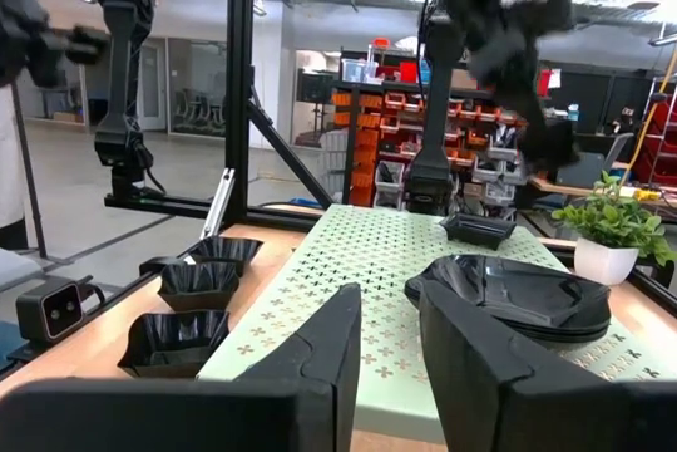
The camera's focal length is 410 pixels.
Prompt: Would the tool's pointing direction hit within 2 in of the board at 385,288?
Response: No.

